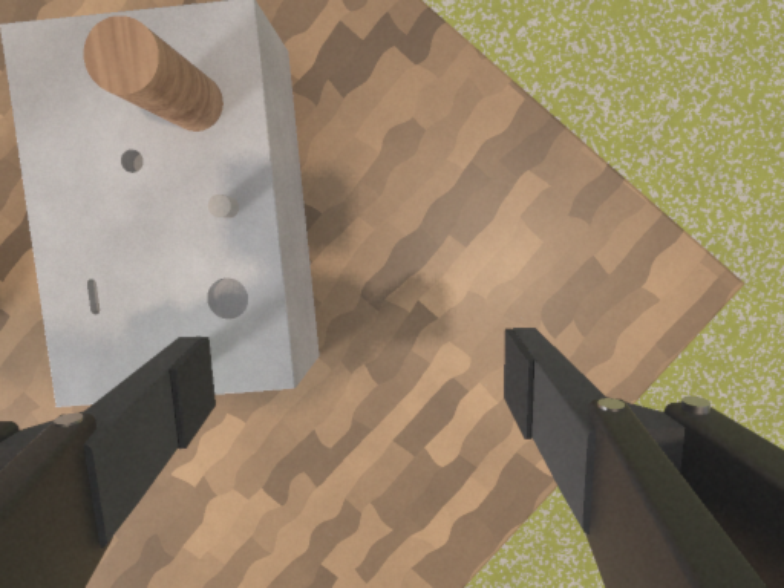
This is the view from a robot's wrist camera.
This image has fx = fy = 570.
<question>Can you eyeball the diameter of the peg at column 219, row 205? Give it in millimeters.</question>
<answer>10</answer>
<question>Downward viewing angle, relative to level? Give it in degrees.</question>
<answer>84</answer>
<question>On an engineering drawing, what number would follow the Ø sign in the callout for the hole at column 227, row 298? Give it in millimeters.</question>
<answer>19</answer>
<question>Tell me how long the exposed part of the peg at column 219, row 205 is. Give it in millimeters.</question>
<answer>12</answer>
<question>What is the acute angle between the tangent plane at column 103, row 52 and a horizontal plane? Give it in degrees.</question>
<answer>0</answer>
